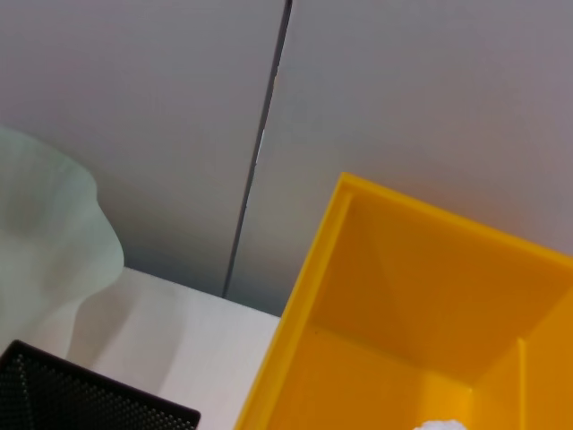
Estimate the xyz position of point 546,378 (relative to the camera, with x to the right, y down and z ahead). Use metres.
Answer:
(0.130, 0.083, 0.281)

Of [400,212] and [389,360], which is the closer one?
[400,212]

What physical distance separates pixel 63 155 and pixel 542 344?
0.974 ft

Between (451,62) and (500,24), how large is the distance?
2.6 cm

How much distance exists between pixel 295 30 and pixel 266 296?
207mm

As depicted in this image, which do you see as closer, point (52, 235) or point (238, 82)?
point (238, 82)

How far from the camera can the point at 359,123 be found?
289mm

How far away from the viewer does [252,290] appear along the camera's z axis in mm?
405

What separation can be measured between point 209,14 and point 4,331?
20.4 centimetres

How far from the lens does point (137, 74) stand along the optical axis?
30.2cm

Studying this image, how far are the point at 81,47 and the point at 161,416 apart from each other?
0.676ft

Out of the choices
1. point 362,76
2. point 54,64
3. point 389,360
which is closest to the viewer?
point 362,76

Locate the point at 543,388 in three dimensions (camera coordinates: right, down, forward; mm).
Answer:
(128, 88, 281)

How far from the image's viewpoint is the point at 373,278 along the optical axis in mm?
313

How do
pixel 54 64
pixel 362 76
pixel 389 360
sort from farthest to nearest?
pixel 389 360 > pixel 54 64 > pixel 362 76

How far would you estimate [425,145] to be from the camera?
28.9 centimetres

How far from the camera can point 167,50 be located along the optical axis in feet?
0.946

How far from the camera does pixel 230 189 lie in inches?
13.58

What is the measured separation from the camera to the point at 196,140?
0.325 m

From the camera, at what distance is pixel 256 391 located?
0.705 ft

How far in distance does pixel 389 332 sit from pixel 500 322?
0.066 meters

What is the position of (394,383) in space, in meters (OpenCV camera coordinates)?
(0.063, 0.104, 0.337)
